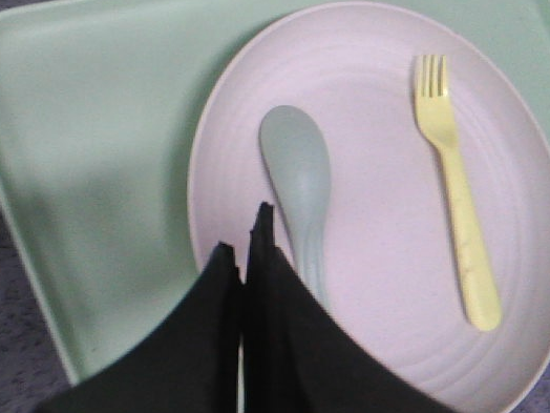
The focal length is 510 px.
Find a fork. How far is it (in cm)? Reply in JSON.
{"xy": [436, 121], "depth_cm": 31.2}
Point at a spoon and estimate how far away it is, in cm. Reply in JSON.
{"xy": [293, 146], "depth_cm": 26.9}
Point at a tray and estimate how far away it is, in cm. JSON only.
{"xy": [83, 89], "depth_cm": 24.3}
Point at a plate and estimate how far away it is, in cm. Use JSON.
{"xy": [335, 60], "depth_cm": 29.6}
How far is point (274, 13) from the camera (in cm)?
28.8
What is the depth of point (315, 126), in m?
0.279
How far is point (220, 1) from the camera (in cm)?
27.5
